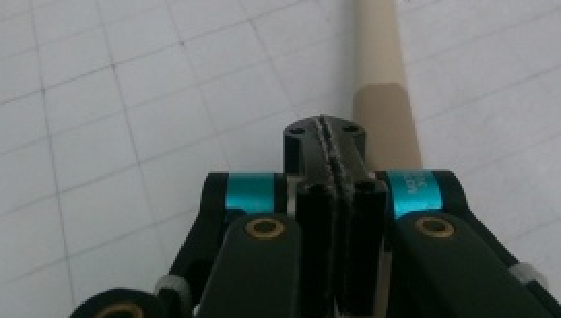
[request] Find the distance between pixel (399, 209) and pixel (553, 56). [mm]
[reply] Approximately 99 millimetres.
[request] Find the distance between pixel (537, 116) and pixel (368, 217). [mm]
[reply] Approximately 84 millimetres.
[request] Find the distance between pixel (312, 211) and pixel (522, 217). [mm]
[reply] Approximately 70 millimetres.
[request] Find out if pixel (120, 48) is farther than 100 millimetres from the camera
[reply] yep
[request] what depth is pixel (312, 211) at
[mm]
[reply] It's 72 millimetres away.
